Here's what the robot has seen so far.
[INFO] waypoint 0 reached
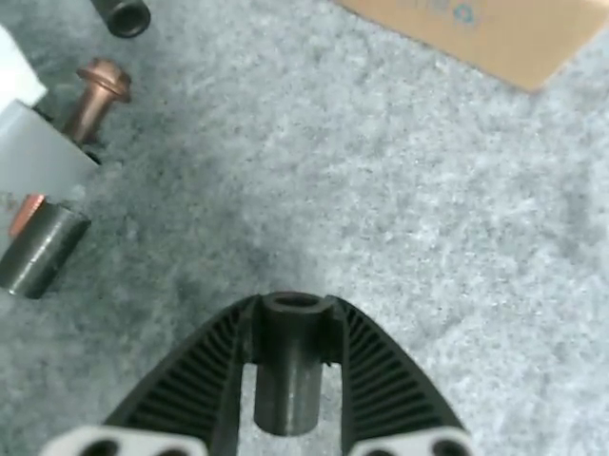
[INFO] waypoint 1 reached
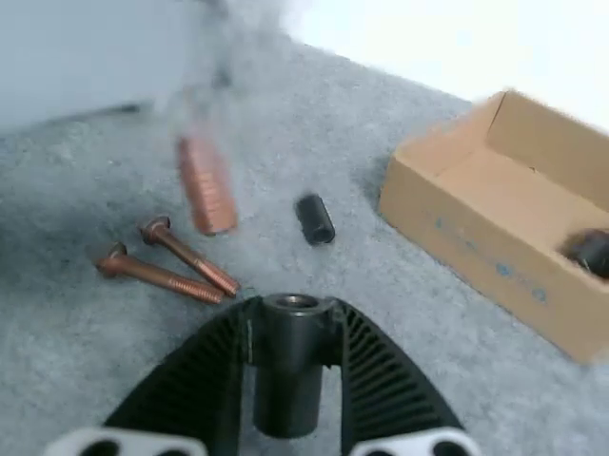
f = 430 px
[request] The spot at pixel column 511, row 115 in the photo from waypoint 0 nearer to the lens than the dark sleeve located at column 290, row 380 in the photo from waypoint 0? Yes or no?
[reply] No.
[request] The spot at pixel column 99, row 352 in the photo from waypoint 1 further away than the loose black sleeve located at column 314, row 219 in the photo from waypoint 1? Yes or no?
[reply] No.
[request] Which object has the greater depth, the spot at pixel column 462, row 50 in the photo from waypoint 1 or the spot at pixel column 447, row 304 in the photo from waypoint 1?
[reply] The spot at pixel column 462, row 50 in the photo from waypoint 1.
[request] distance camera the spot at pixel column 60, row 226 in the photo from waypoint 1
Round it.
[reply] About 27 cm.
